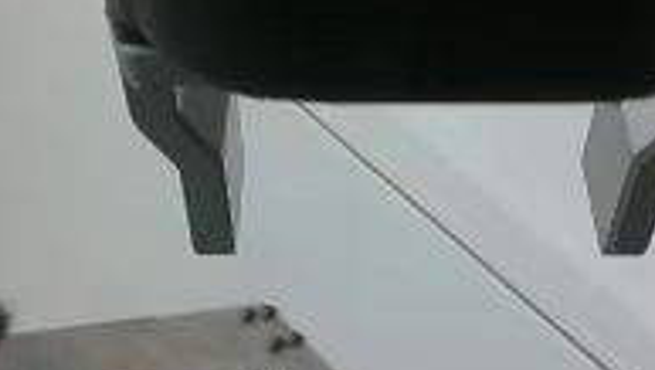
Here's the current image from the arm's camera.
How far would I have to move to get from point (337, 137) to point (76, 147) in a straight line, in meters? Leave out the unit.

0.41

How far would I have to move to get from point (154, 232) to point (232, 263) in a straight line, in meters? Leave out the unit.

0.13

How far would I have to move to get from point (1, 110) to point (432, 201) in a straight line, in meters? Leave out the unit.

0.68

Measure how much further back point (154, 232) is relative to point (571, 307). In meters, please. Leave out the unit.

0.19

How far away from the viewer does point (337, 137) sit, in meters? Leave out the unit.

1.28

